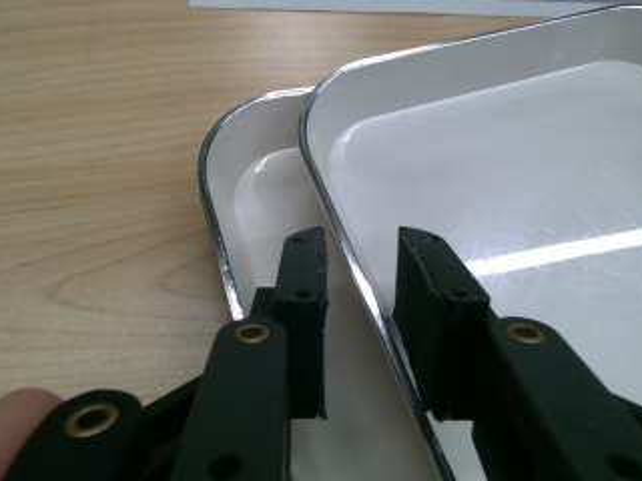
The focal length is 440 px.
Which of pixel [235, 335] and pixel [229, 65] is at the front, depth-wise?
pixel [235, 335]
Farther one, pixel [247, 355] or pixel [588, 105]?
pixel [588, 105]
Relative to pixel [500, 409], how far back does pixel [442, 129] sit?
94 millimeters
need distance pixel [247, 355] to pixel [442, 129]
124 millimeters
How far does the camera sit from pixel [496, 77]?
165 millimeters
Distance of pixel [588, 105] relative to pixel [229, 65]?
140 millimeters
